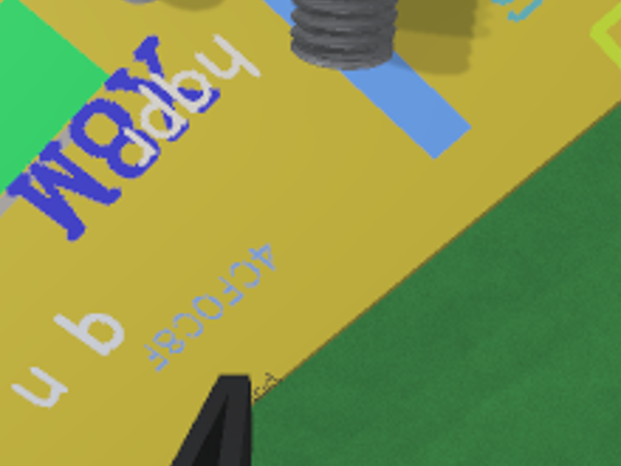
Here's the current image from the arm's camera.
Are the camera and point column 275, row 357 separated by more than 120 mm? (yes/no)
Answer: yes
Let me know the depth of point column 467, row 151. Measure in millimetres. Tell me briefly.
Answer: Seen from the camera, point column 467, row 151 lies at a depth of 211 mm.
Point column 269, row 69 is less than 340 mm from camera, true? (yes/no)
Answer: yes
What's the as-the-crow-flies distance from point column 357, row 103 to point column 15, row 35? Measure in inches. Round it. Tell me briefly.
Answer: As the crow flies, point column 357, row 103 to point column 15, row 35 is 3 in.
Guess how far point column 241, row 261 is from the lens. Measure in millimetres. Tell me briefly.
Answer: In camera coordinates, point column 241, row 261 has a depth of 228 mm.
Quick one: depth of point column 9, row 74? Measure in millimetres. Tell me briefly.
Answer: The camera sees point column 9, row 74 at a depth of 204 mm.
